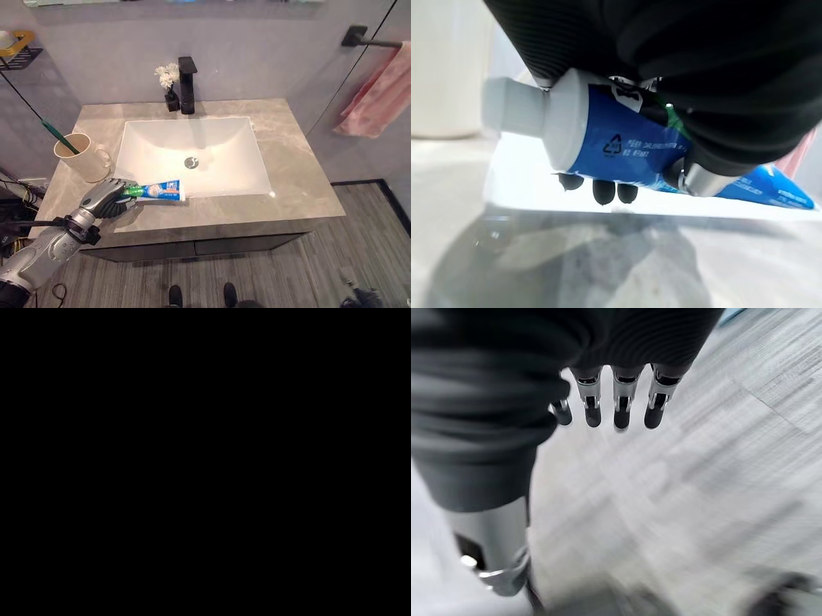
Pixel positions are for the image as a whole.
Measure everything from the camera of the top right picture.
1. Tell me the distance from the viewpoint to the spot at pixel <793, 256>.
A: 2.6 inches B: 4.3 inches C: 11.3 inches D: 7.0 inches
D: 7.0 inches
2. how far away is the spot at pixel <659, 127> from the camera in this shot
A: 2.0 inches B: 4.0 inches C: 0.5 inches D: 1.0 inches
B: 4.0 inches
3. whether the spot at pixel <549, 265> is farther from the viewer than the spot at pixel <771, 243>
A: No B: Yes
A: No
4. What's the distance to the spot at pixel <545, 33> from the camera position?
A: 6.6 inches B: 4.1 inches C: 2.5 inches D: 10.7 inches
C: 2.5 inches
5. quick q: the spot at pixel <593, 262> under 8 inches from the cam?
A: No B: Yes
B: Yes
6. Tell me the distance from the camera to the spot at pixel <532, 250>.
A: 4.9 inches B: 2.4 inches
A: 4.9 inches
